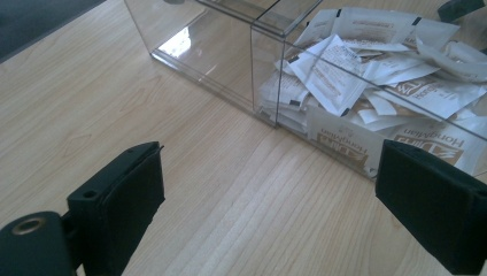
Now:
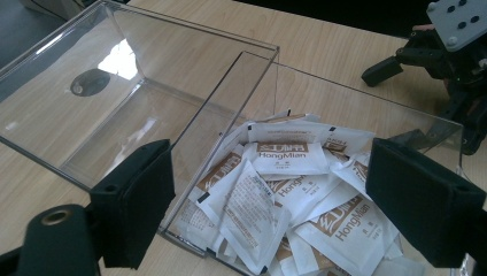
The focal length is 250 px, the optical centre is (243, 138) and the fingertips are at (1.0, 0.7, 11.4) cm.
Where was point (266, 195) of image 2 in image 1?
[352, 58]
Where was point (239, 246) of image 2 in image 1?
[322, 96]
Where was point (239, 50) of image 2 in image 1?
out of view
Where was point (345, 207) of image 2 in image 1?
[421, 82]
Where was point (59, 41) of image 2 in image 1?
out of view
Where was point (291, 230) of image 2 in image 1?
[370, 91]
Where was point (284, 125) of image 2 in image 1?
[371, 13]
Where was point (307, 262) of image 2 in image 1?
[386, 109]
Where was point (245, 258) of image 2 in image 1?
[327, 104]
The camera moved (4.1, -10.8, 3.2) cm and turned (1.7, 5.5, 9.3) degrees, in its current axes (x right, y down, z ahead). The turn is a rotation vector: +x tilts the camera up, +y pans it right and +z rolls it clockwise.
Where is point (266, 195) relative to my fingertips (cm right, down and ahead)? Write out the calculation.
In image 1: (352, 58)
Lens distortion: small
Corrected for the turn = (352, 58) rotated by (-1.7, -5.5, -9.3) degrees = (311, 55)
Parallax in y = 55 - 195 = -140 px
Pixels from centre = 55 - 138 = -83 px
Depth = (focal length * move down - pixels from centre * move ahead) / parallax = (250 * (-10.8) - (-83) * 3.2) / (-140) = (-2700 - (-265.6)) / (-140) = -2434.4 / (-140) = 17.4 cm
Right of the camera = (x - centre x) * depth / focal length = (266 - 243) * 17.4 / 250 = 1.6 cm
Down from the camera = (y - centre y) * depth / focal length = (195 - 138) * 17.4 / 250 = 4.0 cm
From the fingertips = (right, down, depth) - fingertips = (1.6, 4.0, 17.4) - (1.0, 0.7, 11.4) = (0.6, 3.3, 6.0) cm
Between the fingers? no
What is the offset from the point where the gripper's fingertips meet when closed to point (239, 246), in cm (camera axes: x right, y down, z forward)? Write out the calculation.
In image 1: (322, 96)
Lens distortion: small
Corrected for the turn = (322, 96) rotated by (-1.7, -5.5, -9.3) degrees = (289, 95)
Parallax in y = 95 - 246 = -151 px
Pixels from centre = 95 - 138 = -43 px
Depth = (focal length * move down - pixels from centre * move ahead) / parallax = (250 * (-10.8) - (-43) * 3.2) / (-151) = (-2700 - (-137.6)) / (-151) = -2562.4 / (-151) = 17.0 cm
Right of the camera = (x - centre x) * depth / focal length = (239 - 243) * 17.0 / 250 = -0.3 cm
Down from the camera = (y - centre y) * depth / focal length = (246 - 138) * 17.0 / 250 = 7.3 cm
From the fingertips = (right, down, depth) - fingertips = (-0.3, 7.3, 17.0) - (1.0, 0.7, 11.4) = (-1.3, 6.6, 5.6) cm
Between the fingers? no
